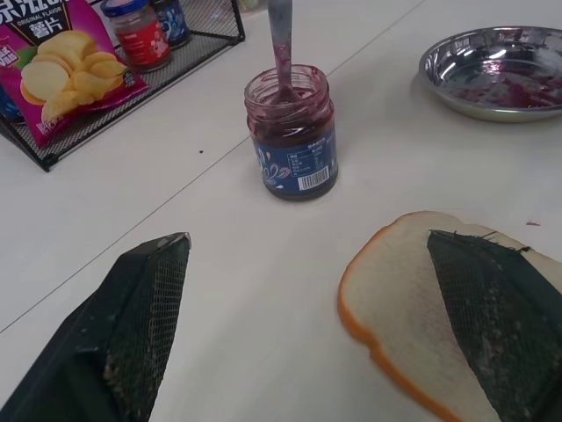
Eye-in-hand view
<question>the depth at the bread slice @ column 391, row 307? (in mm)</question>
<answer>181mm</answer>
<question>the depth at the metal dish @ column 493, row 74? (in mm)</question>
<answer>310mm</answer>
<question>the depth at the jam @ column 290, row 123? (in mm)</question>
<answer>211mm</answer>
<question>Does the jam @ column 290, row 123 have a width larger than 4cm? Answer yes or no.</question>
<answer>Yes</answer>
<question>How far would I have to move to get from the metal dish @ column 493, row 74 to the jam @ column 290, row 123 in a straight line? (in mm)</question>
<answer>222mm</answer>
